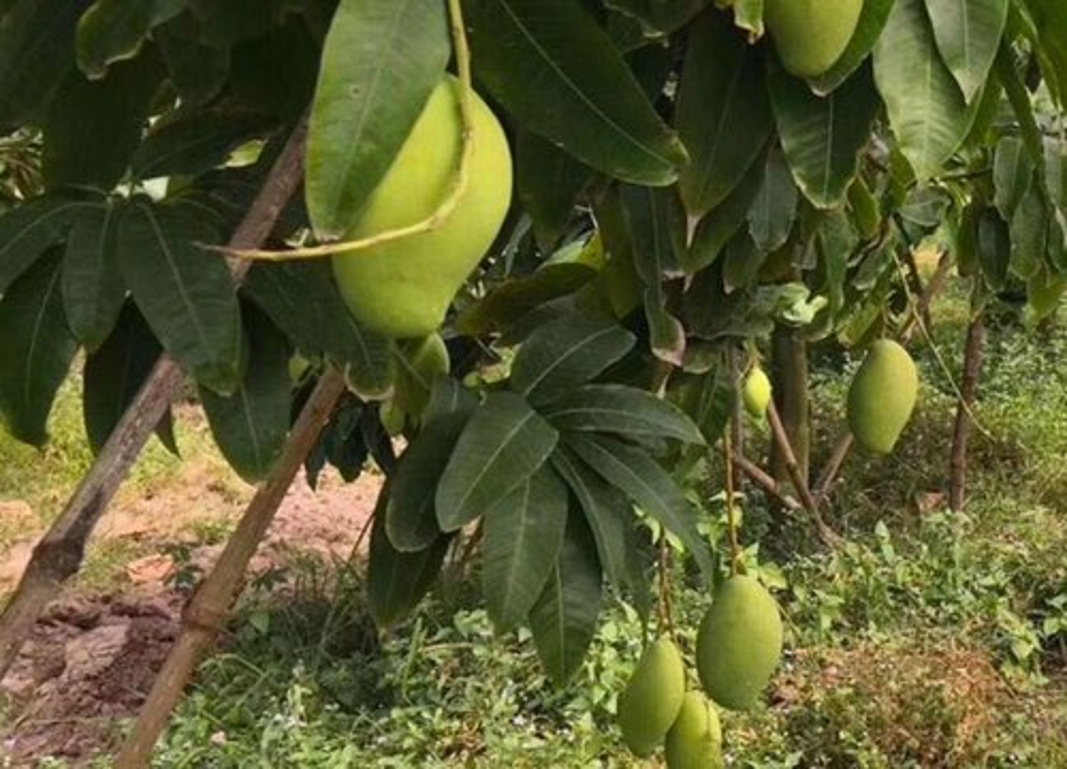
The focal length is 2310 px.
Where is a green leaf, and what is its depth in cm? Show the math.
Position in the image: (720, 112)
Endpoints: (707, 212), (724, 13)
Apparent span = sqrt((724 - 707)^2 + (212 - 13)^2) = 200 px
True span: about 13.2 cm
Distance = focal length * true span / apparent span = 2310 * 13.2 / 200 = 152.5 cm
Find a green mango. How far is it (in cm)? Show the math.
Position in the image: (415, 197)
Endpoints: (378, 332), (483, 101)
Apparent span = sqrt((483 - 378)^2 + (332 - 101)^2) = 254 px
True span: about 13.3 cm
Distance = focal length * true span / apparent span = 2310 * 13.3 / 254 = 121.0 cm
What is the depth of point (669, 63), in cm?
162.2
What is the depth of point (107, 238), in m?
1.479
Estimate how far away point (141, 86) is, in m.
1.517
